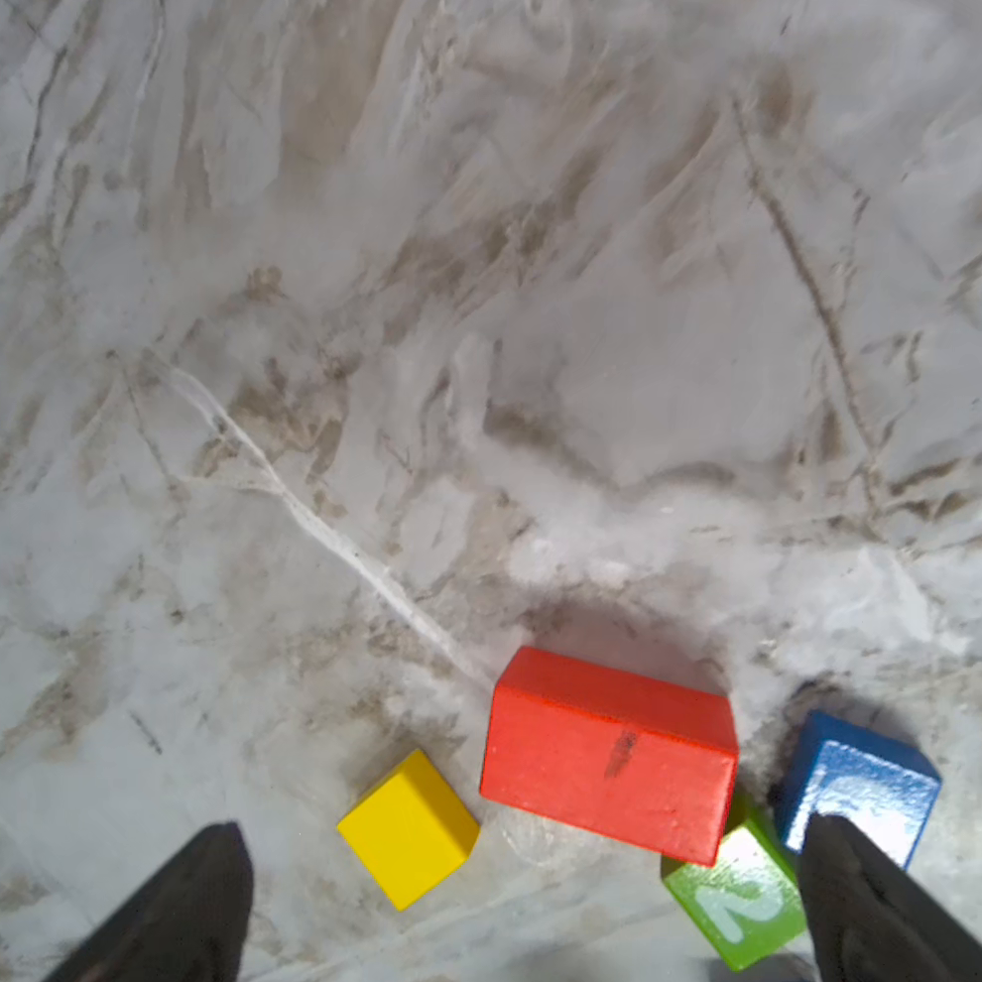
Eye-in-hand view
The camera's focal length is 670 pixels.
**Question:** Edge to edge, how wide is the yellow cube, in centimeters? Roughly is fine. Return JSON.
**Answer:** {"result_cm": 3}

